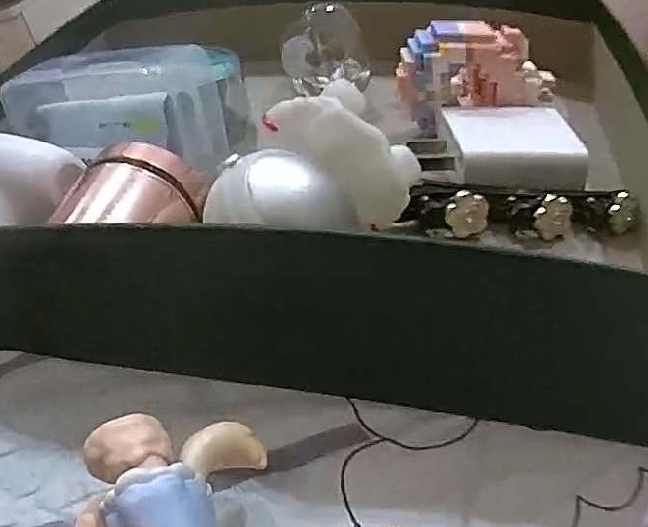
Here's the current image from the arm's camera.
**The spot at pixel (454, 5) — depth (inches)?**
11.6

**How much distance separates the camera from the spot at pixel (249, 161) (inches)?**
6.5

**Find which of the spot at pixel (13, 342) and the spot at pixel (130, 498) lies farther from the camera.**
spot at pixel (13, 342)

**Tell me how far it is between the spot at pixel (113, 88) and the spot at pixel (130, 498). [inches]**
6.7

